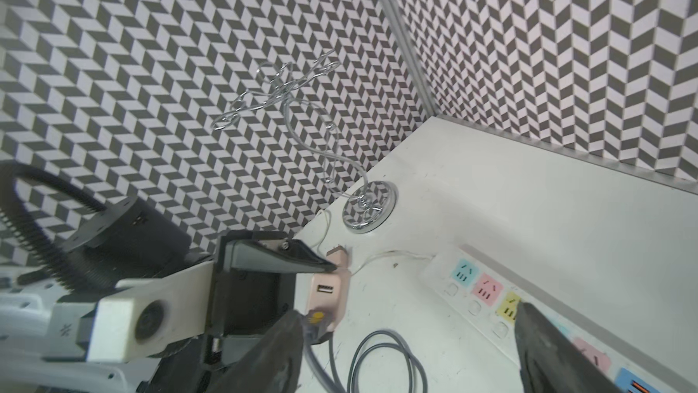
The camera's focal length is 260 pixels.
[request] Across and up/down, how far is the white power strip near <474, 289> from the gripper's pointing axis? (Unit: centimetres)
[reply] right: 13 centimetres, then down: 25 centimetres
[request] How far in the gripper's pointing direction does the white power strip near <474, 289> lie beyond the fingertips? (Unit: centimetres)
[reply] roughly 23 centimetres
